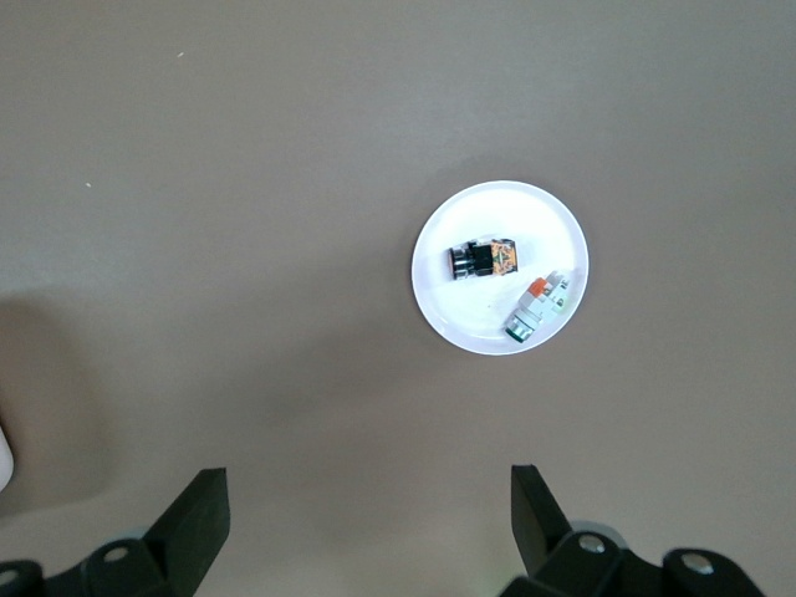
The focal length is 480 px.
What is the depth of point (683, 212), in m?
0.508
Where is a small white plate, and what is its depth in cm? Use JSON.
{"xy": [468, 310], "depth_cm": 52.8}
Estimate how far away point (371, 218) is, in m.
0.512
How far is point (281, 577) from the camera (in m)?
0.611
